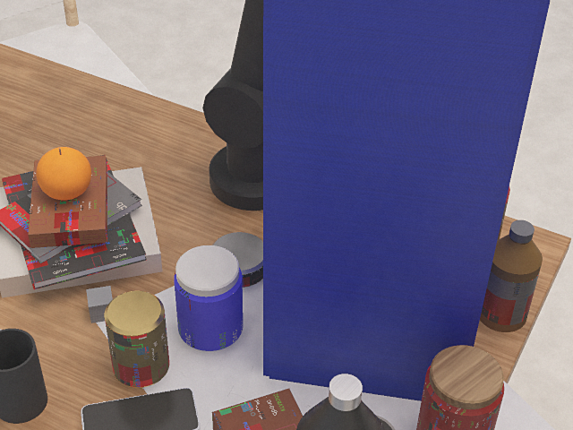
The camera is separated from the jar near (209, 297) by 1.27 m.
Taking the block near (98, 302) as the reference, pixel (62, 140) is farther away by 0.31 m.
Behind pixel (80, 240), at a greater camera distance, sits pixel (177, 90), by 1.50 m.
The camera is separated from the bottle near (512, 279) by 1.31 m.
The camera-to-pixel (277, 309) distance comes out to 1.22 m.
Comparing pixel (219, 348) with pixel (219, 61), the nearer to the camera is pixel (219, 348).
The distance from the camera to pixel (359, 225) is 1.10 m.
